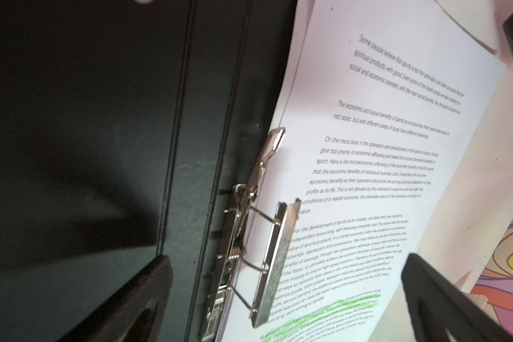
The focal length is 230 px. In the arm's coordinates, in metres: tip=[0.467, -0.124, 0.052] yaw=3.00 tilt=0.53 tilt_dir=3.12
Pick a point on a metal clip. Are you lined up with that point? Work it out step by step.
Metal clip: at (245, 191)
Going straight down, the gripper lands at: (266, 250)
Gap right in the image ≈ -0.002 m
Gap up in the image ≈ 0.020 m
Image right, in the arm's axes = (cos(yaw), sin(yaw)) = (cos(3.00), sin(3.00)) = (-0.990, 0.141)
Image up, in the arm's axes = (-sin(yaw), cos(yaw)) = (-0.141, -0.990)
Move = gap right · image right + gap up · image up = -0.002 · (-0.990, 0.141) + 0.020 · (-0.141, -0.990) = (-0.001, -0.020) m
Goal = tip + move = (0.467, -0.124) + (-0.001, -0.020) = (0.466, -0.144) m
Length of the move = √((-0.001)² + (-0.020)²) = 0.02002 m
Lined up (within 0.02 m)? 0.02002 ≥ 0.02, so no
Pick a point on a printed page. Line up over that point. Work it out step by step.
Printed page: at (395, 80)
Going straight down, the gripper lands at: (266, 250)
Gap right in the image ≈ 0.102 m
Gap up in the image ≈ 0.059 m
Image right, in the arm's axes = (cos(yaw), sin(yaw)) = (cos(3.00), sin(3.00)) = (-0.990, 0.141)
Image up, in the arm's axes = (-sin(yaw), cos(yaw)) = (-0.141, -0.990)
Move = gap right · image right + gap up · image up = 0.102 · (-0.990, 0.141) + 0.059 · (-0.141, -0.990) = (-0.109, -0.044) m
Goal = tip + move = (0.467, -0.124) + (-0.109, -0.044) = (0.358, -0.168) m
Length of the move = √((-0.109)² + (-0.044)²) = 0.118 m
Lined up before the move (within 0.02 m)? 0.118 ≥ 0.02, so no
